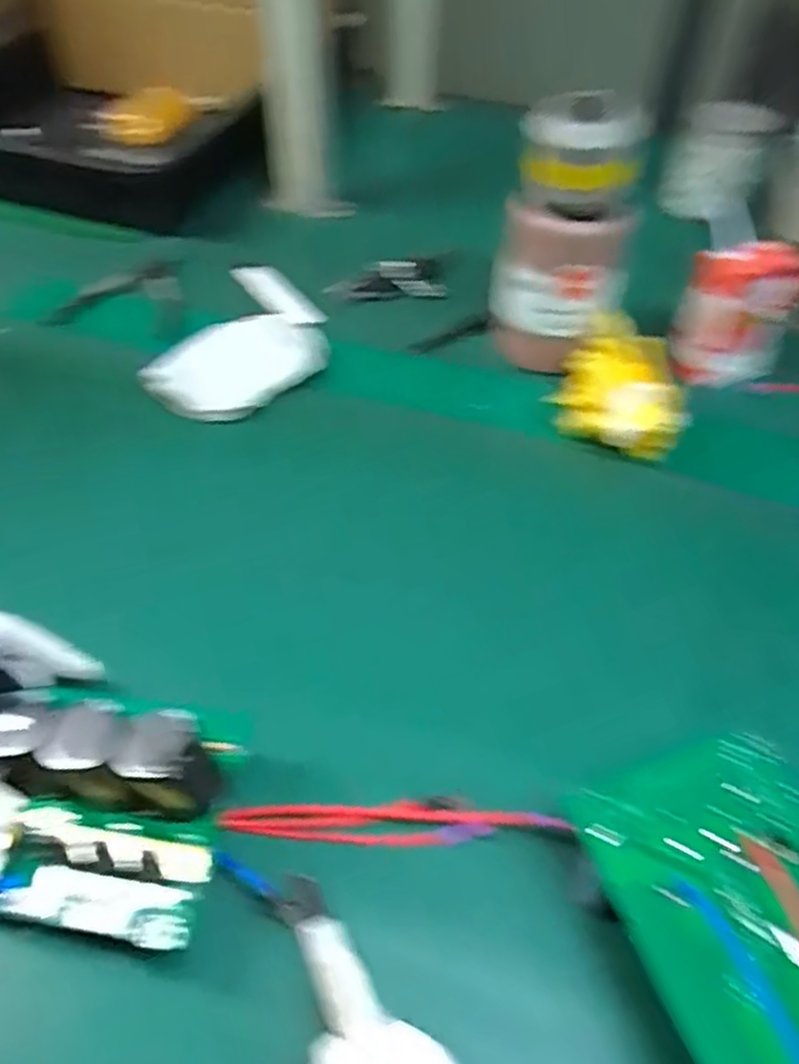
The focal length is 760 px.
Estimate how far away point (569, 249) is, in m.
0.581
